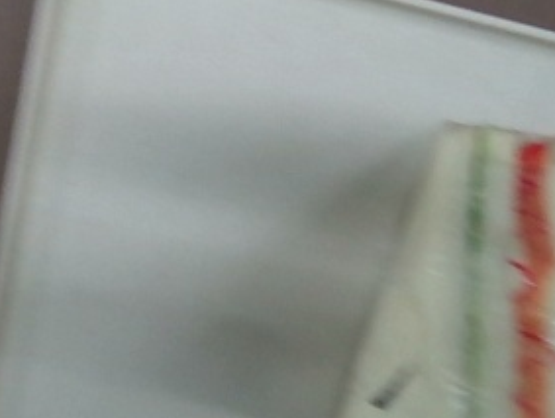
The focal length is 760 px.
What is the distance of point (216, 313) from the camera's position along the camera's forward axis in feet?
1.029

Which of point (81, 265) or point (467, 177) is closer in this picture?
point (467, 177)

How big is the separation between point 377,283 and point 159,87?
0.116 meters

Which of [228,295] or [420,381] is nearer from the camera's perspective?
[420,381]

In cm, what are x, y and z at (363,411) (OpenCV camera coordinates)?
(3.3, 8.0, 30.8)

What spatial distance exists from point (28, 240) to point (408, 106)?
16.0 centimetres

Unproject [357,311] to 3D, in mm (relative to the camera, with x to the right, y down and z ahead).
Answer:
(32, 41, 314)

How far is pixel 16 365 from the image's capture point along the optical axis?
320 millimetres

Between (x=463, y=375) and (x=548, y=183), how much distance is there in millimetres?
75

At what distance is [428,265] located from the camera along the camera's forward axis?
0.275 meters

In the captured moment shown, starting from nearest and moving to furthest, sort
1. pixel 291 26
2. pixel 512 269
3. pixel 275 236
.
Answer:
1. pixel 512 269
2. pixel 291 26
3. pixel 275 236

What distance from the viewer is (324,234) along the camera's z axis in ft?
1.000

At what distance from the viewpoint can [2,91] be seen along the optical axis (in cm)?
28.7

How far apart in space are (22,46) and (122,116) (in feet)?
0.154

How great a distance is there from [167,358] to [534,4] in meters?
0.198

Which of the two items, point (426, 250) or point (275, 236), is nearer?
point (426, 250)

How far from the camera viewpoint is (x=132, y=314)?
0.313 metres

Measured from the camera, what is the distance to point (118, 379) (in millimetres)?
322

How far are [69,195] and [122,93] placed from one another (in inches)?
1.85

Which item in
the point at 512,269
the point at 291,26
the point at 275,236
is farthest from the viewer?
the point at 275,236

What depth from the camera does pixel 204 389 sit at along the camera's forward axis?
1.061 ft

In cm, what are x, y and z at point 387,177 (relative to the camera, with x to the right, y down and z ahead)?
(4.1, -1.2, 29.9)

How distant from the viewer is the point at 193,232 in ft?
0.996
